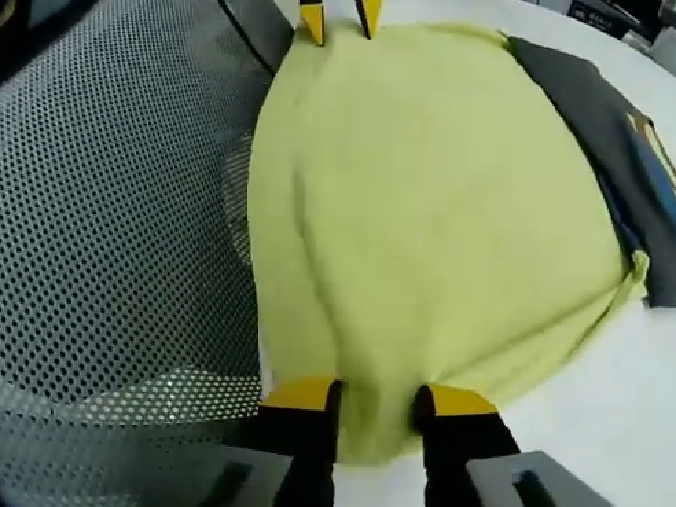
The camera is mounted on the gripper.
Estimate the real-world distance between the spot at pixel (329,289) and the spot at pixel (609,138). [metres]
approx. 0.275 m

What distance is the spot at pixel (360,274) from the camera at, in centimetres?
approx. 14.0 cm

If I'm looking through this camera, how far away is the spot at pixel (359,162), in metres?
approx. 0.166 m

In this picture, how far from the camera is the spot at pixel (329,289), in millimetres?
approx. 139 mm

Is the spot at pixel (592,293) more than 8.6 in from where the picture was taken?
no

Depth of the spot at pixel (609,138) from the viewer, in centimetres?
approx. 15.9 cm

